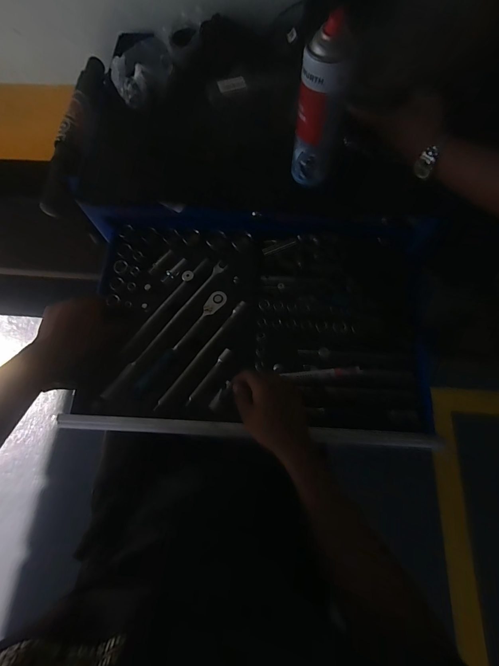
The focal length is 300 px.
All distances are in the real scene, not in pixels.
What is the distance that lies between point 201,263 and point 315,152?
0.912ft

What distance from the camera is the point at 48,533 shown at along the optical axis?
1200 millimetres

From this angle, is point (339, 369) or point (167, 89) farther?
point (167, 89)

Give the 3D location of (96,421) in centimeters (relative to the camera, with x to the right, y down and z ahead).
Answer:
(-25.0, 14.5, 49.1)

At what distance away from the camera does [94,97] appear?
623 millimetres

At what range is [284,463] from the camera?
0.422m

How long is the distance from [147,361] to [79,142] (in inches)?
18.77

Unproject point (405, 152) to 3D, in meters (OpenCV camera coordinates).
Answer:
(0.259, -0.300, 0.497)

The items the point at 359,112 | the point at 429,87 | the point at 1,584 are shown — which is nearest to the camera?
the point at 429,87

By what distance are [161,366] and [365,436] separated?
1.175ft

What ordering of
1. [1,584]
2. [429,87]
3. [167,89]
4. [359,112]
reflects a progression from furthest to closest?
[1,584]
[167,89]
[359,112]
[429,87]

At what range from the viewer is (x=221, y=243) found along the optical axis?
599 mm

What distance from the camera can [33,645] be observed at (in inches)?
8.32

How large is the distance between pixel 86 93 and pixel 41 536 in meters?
1.517

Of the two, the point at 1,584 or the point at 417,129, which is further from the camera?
the point at 1,584

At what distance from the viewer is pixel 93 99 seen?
0.622m

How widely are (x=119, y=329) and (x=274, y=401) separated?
0.307 metres

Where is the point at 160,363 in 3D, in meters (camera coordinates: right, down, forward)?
(-0.159, 0.055, 0.533)

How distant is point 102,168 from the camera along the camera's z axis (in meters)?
0.556

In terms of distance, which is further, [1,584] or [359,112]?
[1,584]

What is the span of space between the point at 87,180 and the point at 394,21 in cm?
54.2

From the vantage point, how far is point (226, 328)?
55.3cm

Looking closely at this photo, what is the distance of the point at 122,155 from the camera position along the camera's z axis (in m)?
0.565
